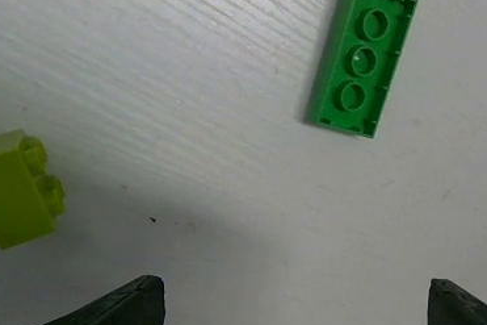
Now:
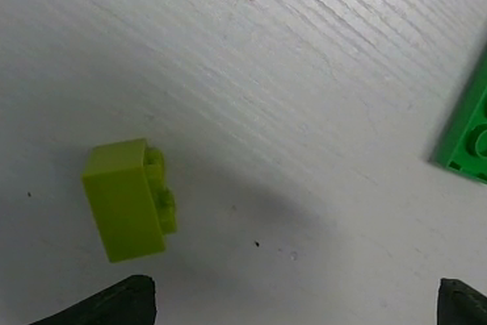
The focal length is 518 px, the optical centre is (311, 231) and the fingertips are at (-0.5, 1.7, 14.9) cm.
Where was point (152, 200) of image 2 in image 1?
[35, 184]
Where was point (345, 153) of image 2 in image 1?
[223, 122]
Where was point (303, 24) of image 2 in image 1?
[160, 3]
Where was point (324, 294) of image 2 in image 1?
[229, 260]
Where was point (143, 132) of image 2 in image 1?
[18, 123]
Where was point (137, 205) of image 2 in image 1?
[20, 191]
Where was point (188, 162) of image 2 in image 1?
[69, 150]
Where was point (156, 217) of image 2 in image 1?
[42, 201]
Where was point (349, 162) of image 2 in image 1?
[228, 130]
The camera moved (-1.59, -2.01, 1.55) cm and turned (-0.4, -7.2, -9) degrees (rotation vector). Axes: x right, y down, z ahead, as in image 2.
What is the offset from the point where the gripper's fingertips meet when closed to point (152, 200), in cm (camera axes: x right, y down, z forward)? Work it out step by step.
Match in image 1: (35, 184)
Lens distortion: small
With the camera's turn undone = (35, 184) rotated by (0.4, 7.2, 9) degrees = (123, 148)
Shift in y = 148 - 200 = -52 px
Pixels from centre = 148 - 231 = -83 px
Depth = (focal length × move down - pixels from centre × move ahead) / shift = (518 × (-2.01) - (-83) × 1.55) / (-52) = (-1041.18 - (-128.65)) / (-52) = -912.53 / (-52) = 17.5 cm
Right of the camera = (x - centre x) × depth / focal length = (152 - 311) × 17.5 / 518 = -5.4 cm
Down from the camera = (y - centre y) × depth / focal length = (200 - 231) × 17.5 / 518 = -1.0 cm
From the fingertips = (right, down, depth) - fingertips = (-5.4, -1.0, 17.5) - (-0.5, 1.7, 14.9) = (-4.9, -2.7, 2.6) cm
Between the fingers? no
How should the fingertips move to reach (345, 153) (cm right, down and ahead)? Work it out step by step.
Match in image 1: (223, 122)
Lens distortion: small
With the camera's turn undone = (223, 122) rotated by (0.4, 7.2, 9) degrees = (307, 112)
Shift in y = 112 - 153 = -41 px
Pixels from centre = 112 - 231 = -119 px
Depth = (focal length × move down - pixels from centre × move ahead) / shift = (518 × (-2.01) - (-119) × 1.55) / (-41) = (-1041.18 - (-184.45)) / (-41) = -856.73 / (-41) = 20.9 cm
Right of the camera = (x - centre x) × depth / focal length = (345 - 311) × 20.9 / 518 = 1.4 cm
Down from the camera = (y - centre y) × depth / focal length = (153 - 231) × 20.9 / 518 = -3.1 cm
From the fingertips = (right, down, depth) - fingertips = (1.4, -3.1, 20.9) - (-0.5, 1.7, 14.9) = (1.9, -4.8, 6.0) cm
Between the fingers? no
